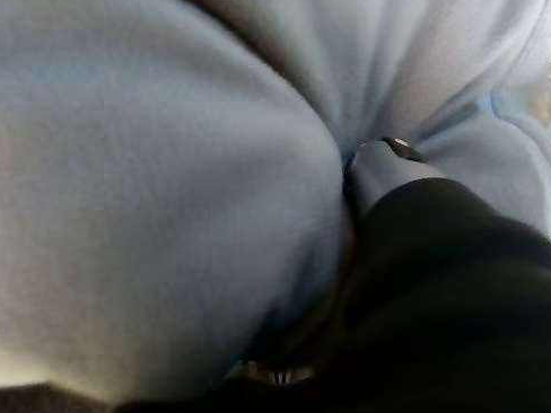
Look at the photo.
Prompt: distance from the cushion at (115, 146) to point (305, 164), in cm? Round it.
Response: My estimate is 3 cm.

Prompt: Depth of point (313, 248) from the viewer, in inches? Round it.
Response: Roughly 3 in from the viewpoint.

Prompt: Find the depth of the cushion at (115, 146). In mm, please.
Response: Roughly 51 mm.

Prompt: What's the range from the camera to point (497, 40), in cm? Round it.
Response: Around 9 cm.

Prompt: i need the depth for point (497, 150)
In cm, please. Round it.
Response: I'd estimate 9 cm.

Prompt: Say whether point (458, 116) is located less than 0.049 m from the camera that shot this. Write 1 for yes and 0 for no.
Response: 0

